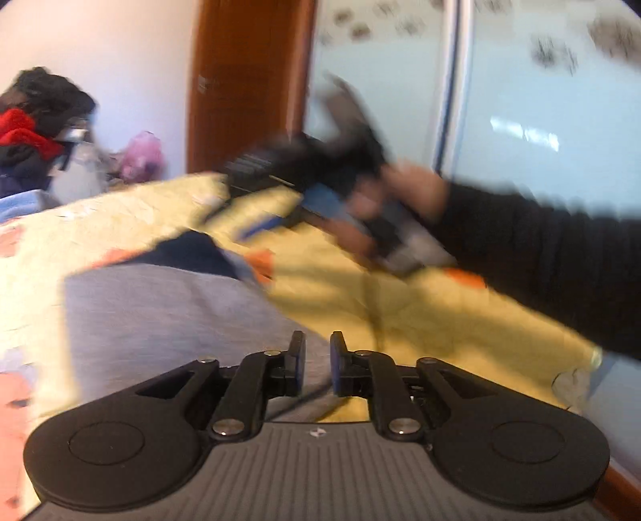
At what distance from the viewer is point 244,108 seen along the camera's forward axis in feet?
7.223

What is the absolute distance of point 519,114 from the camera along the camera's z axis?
1.961ft

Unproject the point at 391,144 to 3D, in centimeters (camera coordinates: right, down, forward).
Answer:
(26.8, -44.0, 100.0)

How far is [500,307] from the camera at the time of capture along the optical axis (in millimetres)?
335

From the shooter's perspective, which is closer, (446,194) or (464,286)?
(446,194)

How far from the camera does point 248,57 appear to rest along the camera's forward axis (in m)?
1.983

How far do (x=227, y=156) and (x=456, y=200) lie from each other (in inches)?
95.54

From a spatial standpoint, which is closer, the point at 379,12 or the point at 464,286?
the point at 464,286

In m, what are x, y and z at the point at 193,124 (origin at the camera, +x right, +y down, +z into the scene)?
(-0.971, -1.105, 2.023)

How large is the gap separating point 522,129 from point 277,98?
2.228 meters

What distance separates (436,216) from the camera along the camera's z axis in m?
0.222

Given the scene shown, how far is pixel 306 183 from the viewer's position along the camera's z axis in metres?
0.256

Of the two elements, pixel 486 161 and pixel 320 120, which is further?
pixel 320 120

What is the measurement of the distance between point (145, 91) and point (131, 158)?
0.584m

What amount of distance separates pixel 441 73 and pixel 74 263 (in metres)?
1.007

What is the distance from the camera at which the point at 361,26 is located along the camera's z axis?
914mm

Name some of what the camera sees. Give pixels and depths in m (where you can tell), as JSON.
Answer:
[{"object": "small grey knitted garment", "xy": [160, 313]}, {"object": "wooden door", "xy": [244, 80], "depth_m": 2.076}]

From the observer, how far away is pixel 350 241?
0.246 metres
